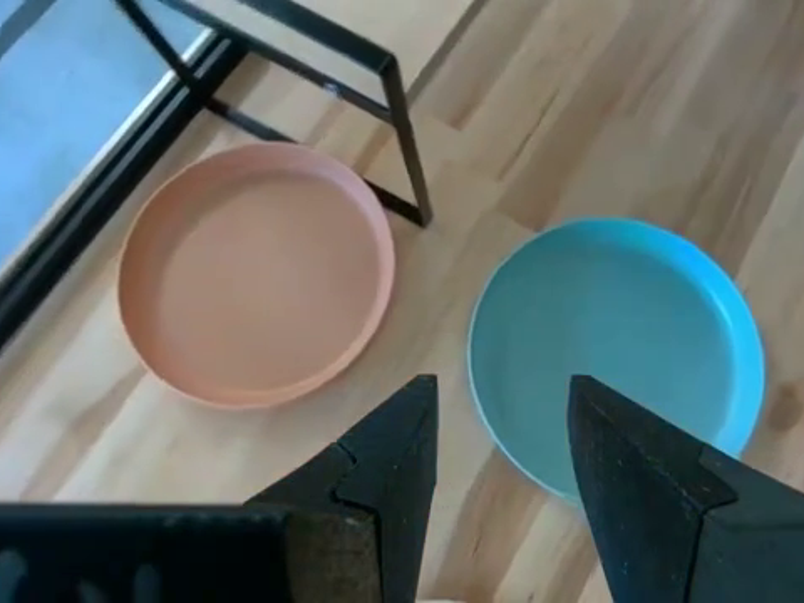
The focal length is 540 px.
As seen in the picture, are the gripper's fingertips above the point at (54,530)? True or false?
True
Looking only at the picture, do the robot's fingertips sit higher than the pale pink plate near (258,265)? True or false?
False
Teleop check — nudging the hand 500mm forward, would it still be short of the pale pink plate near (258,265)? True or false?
False
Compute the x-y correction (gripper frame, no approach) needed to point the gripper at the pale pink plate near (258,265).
153mm left, 48mm down
